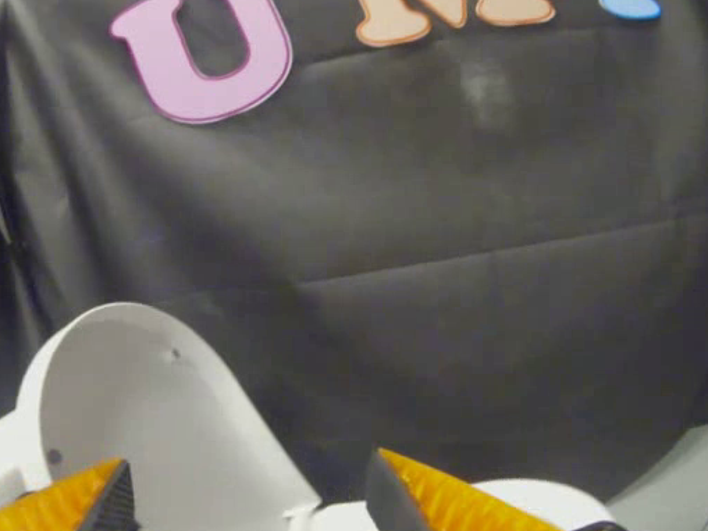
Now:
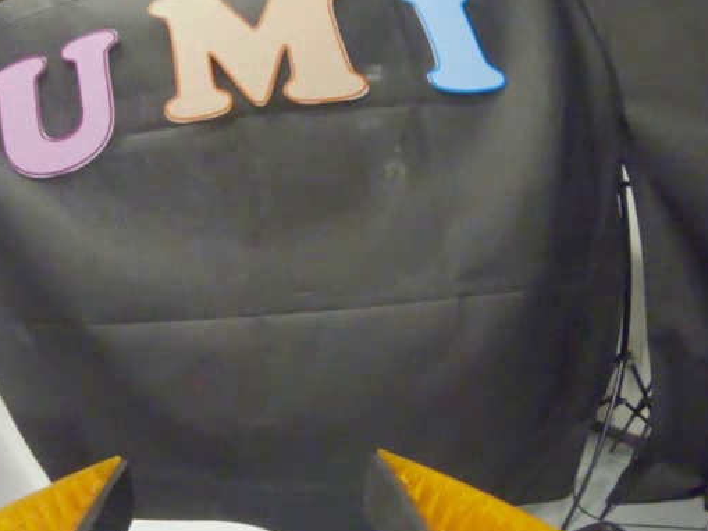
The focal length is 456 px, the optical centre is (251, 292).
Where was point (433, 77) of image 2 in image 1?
[604, 2]
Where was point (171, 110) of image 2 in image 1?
[364, 33]
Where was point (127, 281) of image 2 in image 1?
[344, 228]
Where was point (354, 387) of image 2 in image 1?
[587, 322]
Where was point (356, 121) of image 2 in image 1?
[549, 44]
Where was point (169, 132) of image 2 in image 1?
[360, 59]
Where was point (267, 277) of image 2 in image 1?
[500, 210]
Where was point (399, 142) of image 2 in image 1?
[595, 65]
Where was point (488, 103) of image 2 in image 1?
[655, 29]
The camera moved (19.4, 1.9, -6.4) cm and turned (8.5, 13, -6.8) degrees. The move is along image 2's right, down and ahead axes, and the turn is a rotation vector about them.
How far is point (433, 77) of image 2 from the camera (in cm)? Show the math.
Match in image 1: (604, 2)
Lens distortion: too large to triangulate
Estimated depth ≈ 64.7 cm
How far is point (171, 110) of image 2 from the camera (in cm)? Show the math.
Match in image 1: (364, 33)
Lens distortion: too large to triangulate
Estimated depth ≈ 68.6 cm
